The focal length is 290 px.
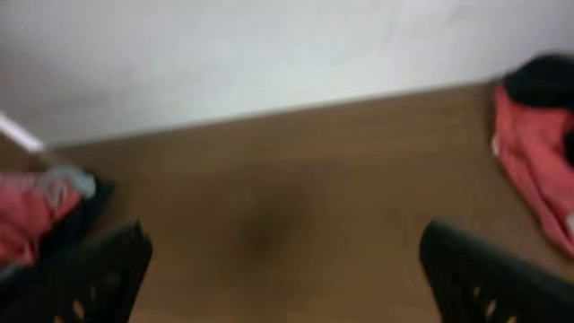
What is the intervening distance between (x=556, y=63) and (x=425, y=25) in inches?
8.06

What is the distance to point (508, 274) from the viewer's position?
6.1cm

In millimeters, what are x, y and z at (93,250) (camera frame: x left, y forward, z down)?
(51, 77, 24)

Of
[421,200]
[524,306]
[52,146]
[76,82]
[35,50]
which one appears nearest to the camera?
[524,306]

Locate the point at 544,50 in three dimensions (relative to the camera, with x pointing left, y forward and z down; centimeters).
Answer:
(-42.1, 46.7, -17.7)

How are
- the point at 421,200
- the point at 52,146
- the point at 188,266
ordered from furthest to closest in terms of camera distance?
1. the point at 52,146
2. the point at 188,266
3. the point at 421,200

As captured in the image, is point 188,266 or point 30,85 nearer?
point 188,266

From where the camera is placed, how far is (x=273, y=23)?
50.2 centimetres

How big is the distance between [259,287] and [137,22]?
0.515m

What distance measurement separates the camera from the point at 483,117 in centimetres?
47.4

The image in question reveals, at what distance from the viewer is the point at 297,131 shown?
0.596m

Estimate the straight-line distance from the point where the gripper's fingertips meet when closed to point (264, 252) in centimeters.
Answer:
37.0

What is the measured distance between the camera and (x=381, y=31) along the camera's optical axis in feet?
1.584

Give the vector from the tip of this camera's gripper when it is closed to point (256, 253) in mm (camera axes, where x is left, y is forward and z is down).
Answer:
(42, 355, 109)

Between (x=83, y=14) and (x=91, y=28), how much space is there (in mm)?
26

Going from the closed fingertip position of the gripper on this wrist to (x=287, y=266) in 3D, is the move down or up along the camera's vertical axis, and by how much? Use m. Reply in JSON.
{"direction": "down", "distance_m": 0.118}

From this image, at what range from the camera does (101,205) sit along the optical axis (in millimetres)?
638

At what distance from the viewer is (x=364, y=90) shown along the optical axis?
0.579 meters

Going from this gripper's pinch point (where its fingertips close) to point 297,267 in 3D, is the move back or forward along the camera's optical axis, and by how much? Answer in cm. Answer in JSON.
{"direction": "forward", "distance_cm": 32.0}

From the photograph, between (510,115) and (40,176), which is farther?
(40,176)

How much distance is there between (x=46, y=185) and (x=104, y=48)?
0.970ft

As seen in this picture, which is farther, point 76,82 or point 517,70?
point 76,82

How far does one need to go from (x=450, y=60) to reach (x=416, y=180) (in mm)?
232

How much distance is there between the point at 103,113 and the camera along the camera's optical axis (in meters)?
0.756

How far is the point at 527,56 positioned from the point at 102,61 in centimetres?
81.2

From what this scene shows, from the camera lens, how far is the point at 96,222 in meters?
0.617

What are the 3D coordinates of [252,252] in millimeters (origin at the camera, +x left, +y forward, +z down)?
(50, 454, 144)
